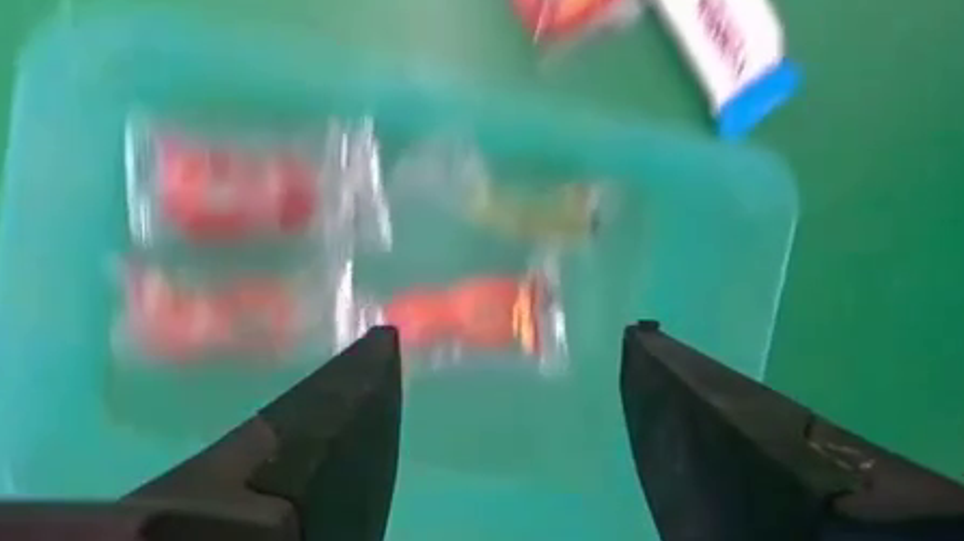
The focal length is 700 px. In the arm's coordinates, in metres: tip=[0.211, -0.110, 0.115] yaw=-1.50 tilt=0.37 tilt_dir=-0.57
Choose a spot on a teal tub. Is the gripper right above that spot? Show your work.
Teal tub: at (768, 270)
Where the gripper would land: (400, 271)
Gap right in the picture: about 0.137 m
Gap up in the picture: about -0.004 m
Picture right, in the arm's axes = (cos(yaw), sin(yaw)) = (cos(-1.50), sin(-1.50)) = (0.071, -0.997)
Picture up, in the arm's axes = (-sin(yaw), cos(yaw)) = (0.997, 0.071)
Move = gap right * picture right + gap up * picture up = 0.137 * (0.071, -0.997) + (-0.004) * (0.997, 0.071) = (0.006, -0.137) m
Goal = tip + move = (0.211, -0.110) + (0.006, -0.137) = (0.217, -0.247) m
Distance to move = sqrt(0.006^2 + (-0.137)^2) = 0.137 m
Lined up (within 0.02 m)? 0.137 >= 0.02, so no
